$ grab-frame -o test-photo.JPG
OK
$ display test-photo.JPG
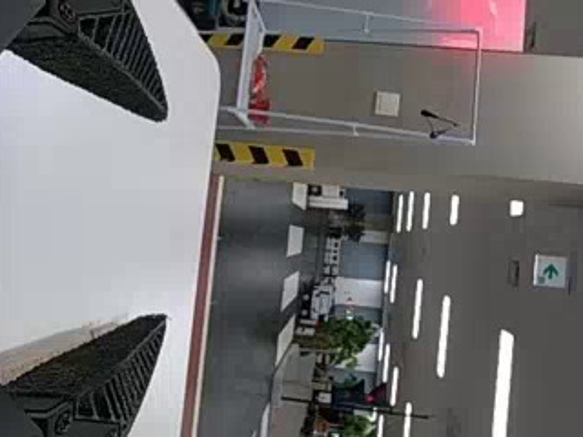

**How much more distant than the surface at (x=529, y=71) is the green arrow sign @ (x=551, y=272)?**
Approximately 0.77m.

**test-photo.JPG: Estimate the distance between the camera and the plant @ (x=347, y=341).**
Approximately 8.91m.

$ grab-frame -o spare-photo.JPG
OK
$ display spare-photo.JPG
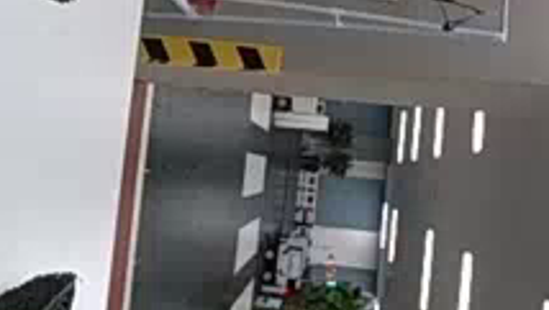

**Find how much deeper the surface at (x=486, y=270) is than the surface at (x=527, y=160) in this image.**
Approximately 0.92m.

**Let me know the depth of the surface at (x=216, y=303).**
Approximately 5.65m.

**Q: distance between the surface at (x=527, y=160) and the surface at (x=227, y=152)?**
Approximately 2.76m.

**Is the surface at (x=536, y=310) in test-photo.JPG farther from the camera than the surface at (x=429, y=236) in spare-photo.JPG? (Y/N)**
N.

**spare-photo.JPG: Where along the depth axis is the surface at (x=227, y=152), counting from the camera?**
Approximately 5.51m.

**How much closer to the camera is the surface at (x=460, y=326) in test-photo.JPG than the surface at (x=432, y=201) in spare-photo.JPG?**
3.19m.

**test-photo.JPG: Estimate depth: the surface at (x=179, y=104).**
Approximately 0.50m.

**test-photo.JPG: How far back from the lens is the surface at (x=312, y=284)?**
Approximately 11.01m.

